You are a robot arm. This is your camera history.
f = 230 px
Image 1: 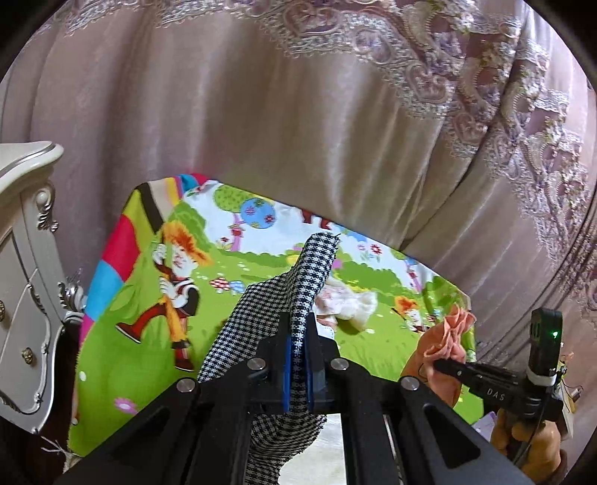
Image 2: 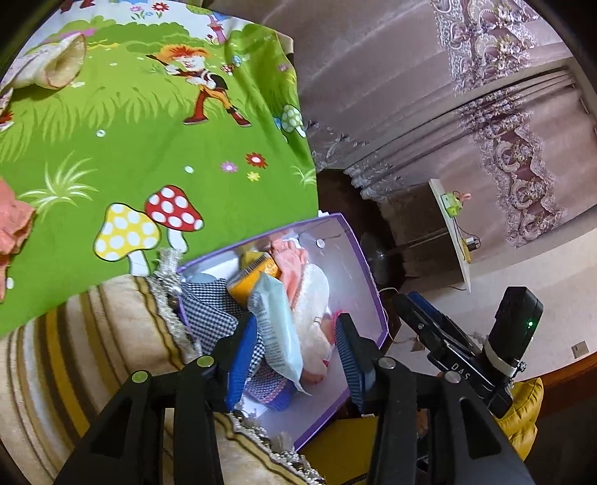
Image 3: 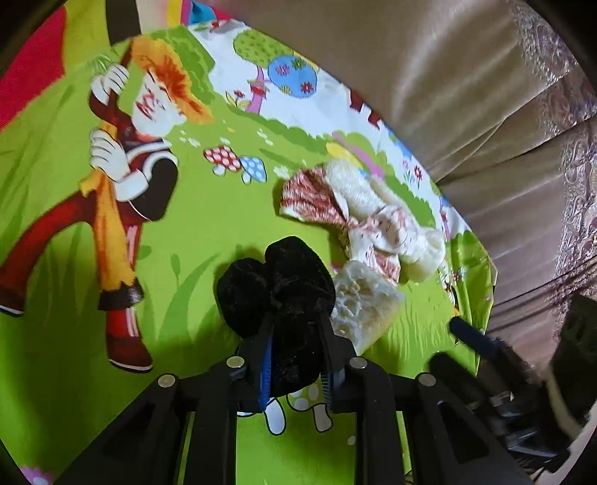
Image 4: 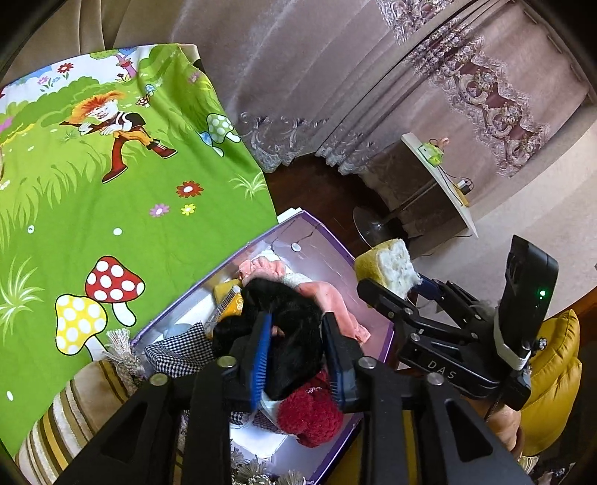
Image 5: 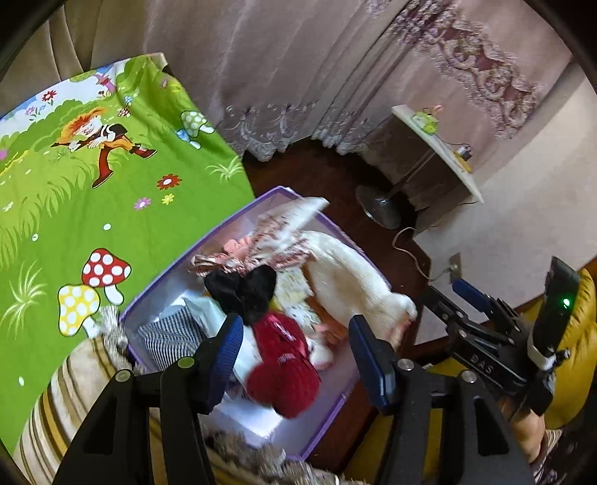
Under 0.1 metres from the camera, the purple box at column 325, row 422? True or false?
False.
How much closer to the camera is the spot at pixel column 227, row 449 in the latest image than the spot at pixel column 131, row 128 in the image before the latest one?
0.113 metres.
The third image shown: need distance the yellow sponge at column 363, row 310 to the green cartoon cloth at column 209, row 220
0.122 metres.
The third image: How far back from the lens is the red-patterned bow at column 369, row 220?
0.228 metres.
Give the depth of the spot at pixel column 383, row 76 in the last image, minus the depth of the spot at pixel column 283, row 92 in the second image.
0.721 metres.
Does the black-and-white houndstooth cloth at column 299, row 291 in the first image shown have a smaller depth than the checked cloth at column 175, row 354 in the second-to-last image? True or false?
True.
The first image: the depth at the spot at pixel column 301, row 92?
0.404 metres.
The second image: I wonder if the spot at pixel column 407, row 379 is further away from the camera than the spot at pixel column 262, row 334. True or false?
False.
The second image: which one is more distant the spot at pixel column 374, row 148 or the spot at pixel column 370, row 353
The spot at pixel column 374, row 148.
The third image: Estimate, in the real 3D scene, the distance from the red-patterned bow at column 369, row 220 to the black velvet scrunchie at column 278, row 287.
0.148 metres.
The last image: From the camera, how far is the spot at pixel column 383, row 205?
1.568 metres.
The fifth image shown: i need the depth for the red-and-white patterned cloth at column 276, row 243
0.269 metres.
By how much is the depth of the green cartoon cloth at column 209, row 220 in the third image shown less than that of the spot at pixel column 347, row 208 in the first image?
0.493 metres.
